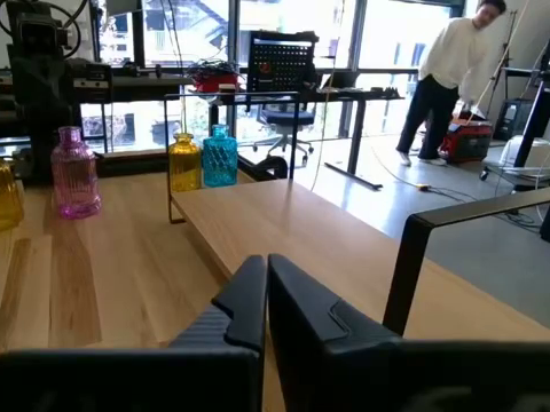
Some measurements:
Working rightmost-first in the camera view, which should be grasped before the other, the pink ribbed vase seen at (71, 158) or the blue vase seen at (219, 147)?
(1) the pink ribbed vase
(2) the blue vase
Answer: (2) the blue vase
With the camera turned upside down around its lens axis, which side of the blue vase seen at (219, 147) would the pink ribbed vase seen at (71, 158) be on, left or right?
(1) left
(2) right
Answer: (2) right
